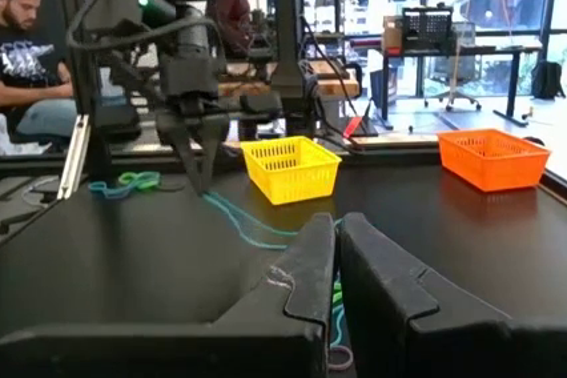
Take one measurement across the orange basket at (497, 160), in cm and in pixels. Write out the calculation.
Real span ≈ 15.5 cm
Opposite edges: (442, 160), (546, 160)
Span in pixels = 546 - 442 = 104 px
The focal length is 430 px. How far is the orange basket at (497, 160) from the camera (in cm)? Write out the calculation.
Depth = focal length · real span / span in pixels = 430 · 15.5 / 104 = 64.1 cm
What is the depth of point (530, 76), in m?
3.781
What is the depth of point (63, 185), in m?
0.700
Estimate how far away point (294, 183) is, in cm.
60.5
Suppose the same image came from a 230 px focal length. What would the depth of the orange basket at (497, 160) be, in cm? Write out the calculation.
Depth = focal length · real span / span in pixels = 230 · 15.5 / 104 = 34.3 cm
